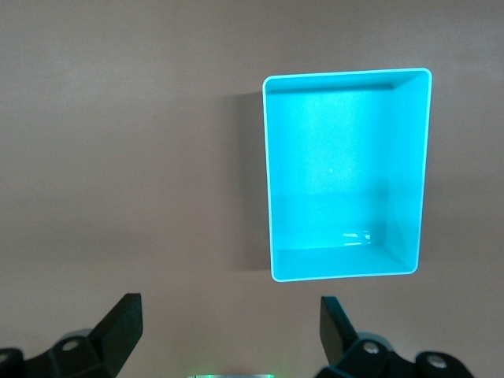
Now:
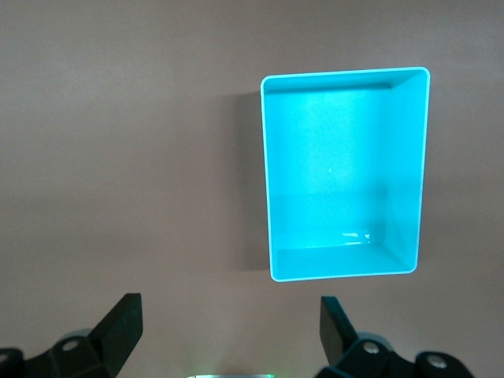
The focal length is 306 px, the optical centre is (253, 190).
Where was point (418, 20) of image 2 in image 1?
[420, 21]
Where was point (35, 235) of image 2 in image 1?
[35, 235]
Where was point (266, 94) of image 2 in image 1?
[268, 94]
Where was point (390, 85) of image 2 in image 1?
[392, 86]
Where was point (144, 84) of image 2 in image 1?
[146, 84]
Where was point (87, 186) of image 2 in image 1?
[88, 185]
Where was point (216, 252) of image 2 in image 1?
[217, 252]
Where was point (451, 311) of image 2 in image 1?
[451, 312]
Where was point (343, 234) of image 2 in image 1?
[344, 234]
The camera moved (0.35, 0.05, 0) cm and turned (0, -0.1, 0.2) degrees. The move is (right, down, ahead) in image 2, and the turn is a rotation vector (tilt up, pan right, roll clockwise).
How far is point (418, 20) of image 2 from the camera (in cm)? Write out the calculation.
In image 1: (420, 21)
Lens distortion: small
Corrected for the turn = (420, 21) rotated by (0, 0.1, -0.2) degrees = (420, 20)
Shift in x = 420 - 418 = 2 px, too small to triangulate
Estimated depth ≈ 50.5 cm
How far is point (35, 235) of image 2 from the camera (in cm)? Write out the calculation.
In image 1: (35, 235)
Lens distortion: small
Corrected for the turn = (35, 235) rotated by (0, 0.1, -0.2) degrees = (36, 236)
Shift in x = 36 - 35 = 1 px, too small to triangulate
Estimated depth ≈ 58.3 cm
